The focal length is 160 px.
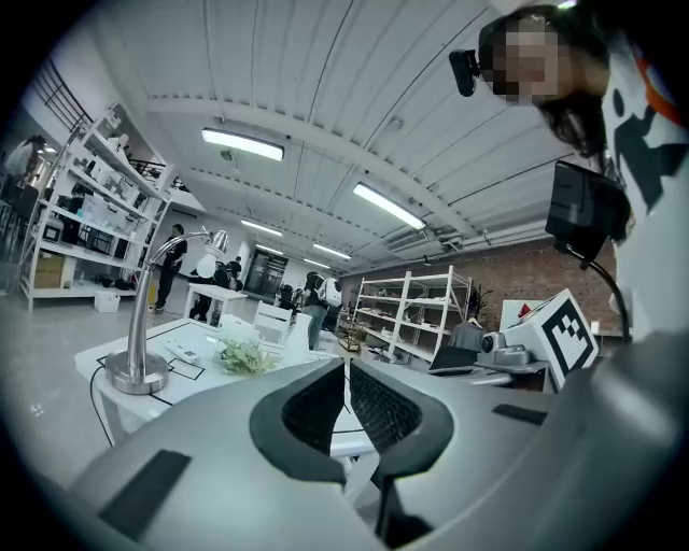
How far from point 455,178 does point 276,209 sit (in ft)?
12.560

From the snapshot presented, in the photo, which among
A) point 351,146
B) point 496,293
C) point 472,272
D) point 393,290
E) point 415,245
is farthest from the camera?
point 393,290

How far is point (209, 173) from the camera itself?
2.616 metres

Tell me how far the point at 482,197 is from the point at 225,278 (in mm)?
4270

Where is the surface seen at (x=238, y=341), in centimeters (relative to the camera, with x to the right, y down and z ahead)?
(-32.1, 19.2, 41.3)

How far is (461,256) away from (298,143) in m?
3.251

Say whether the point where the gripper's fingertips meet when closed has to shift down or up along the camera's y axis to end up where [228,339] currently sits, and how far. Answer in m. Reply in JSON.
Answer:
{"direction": "down", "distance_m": 0.135}

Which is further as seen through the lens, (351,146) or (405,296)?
(405,296)

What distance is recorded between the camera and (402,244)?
11.414 ft

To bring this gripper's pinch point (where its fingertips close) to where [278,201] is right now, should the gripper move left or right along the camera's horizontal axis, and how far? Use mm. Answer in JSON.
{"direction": "left", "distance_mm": 1543}

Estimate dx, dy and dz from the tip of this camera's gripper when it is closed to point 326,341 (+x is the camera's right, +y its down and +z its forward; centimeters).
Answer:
(-35.9, 109.8, 266.3)

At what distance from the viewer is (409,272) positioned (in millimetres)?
3039

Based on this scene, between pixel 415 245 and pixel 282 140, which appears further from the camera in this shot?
pixel 415 245

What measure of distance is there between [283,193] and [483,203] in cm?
358.9

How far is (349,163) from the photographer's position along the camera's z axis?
197.3cm

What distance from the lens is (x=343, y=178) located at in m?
2.301

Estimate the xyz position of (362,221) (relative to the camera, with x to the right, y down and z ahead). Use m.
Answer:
(0.349, -1.244, 3.480)

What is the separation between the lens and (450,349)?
2.768ft

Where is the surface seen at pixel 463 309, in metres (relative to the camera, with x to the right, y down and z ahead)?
(1.900, 0.525, 2.291)

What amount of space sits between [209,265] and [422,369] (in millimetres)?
3512

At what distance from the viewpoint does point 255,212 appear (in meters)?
4.130

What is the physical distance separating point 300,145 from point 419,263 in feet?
10.962

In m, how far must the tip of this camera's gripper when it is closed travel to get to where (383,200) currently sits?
2.243

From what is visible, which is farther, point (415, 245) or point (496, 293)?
point (415, 245)

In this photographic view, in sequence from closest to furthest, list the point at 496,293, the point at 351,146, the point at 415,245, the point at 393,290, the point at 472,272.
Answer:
1. the point at 351,146
2. the point at 496,293
3. the point at 472,272
4. the point at 415,245
5. the point at 393,290

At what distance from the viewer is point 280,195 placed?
10.350ft

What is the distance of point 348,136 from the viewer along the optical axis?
5.073 feet
